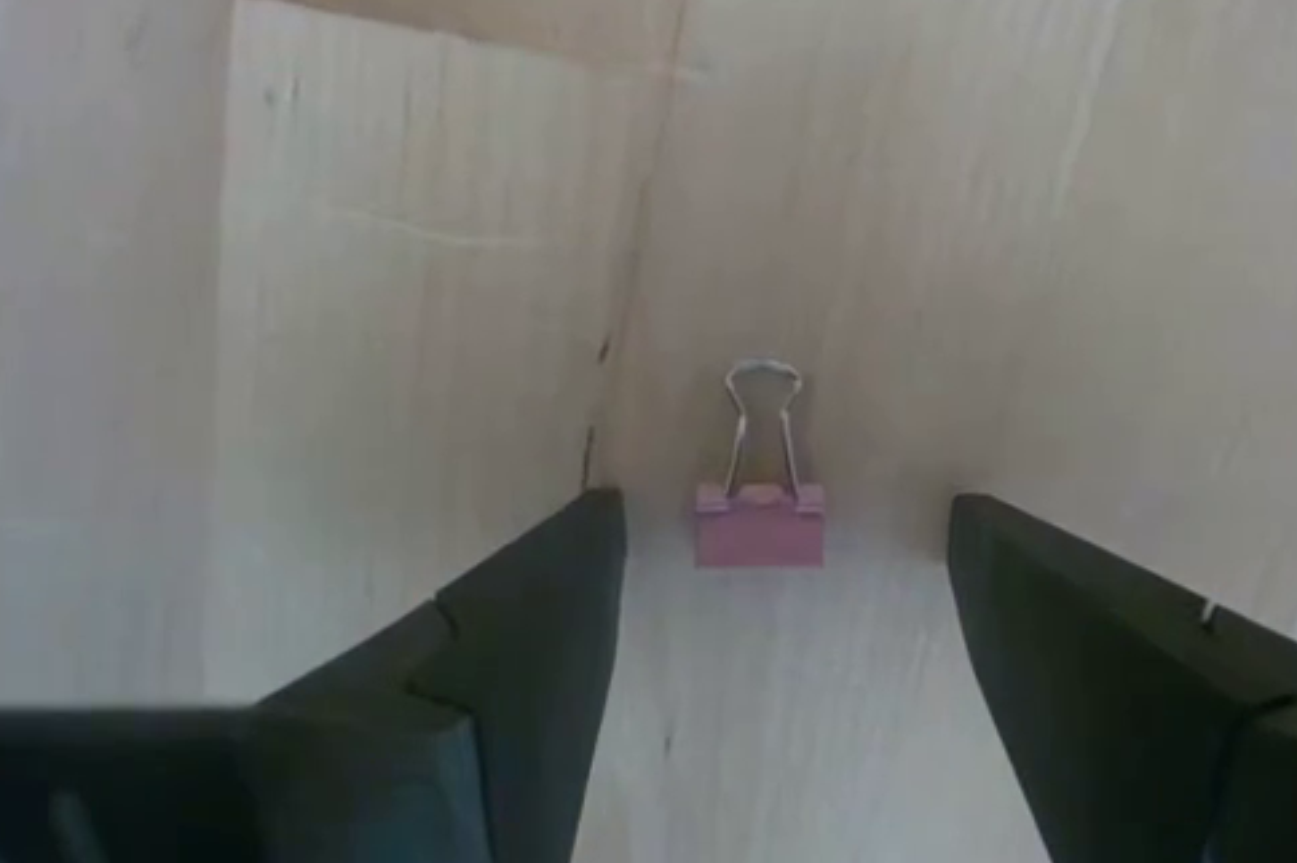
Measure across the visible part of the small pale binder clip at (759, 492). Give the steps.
Physical size ≈ 2.6 cm
Edges: (759, 360), (759, 566)
Size in pixels = 566 − 360 = 206 px
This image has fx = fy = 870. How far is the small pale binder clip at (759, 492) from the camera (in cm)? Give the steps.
Depth = focal length × physical size ÷ size in pixels = 870 × 2.6 ÷ 206 = 11.0 cm
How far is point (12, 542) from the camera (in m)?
0.106
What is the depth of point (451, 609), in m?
0.073
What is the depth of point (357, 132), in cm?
9.2
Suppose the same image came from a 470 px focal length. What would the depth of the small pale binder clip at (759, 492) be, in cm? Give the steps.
Depth = focal length × physical size ÷ size in pixels = 470 × 2.6 ÷ 206 = 5.9 cm
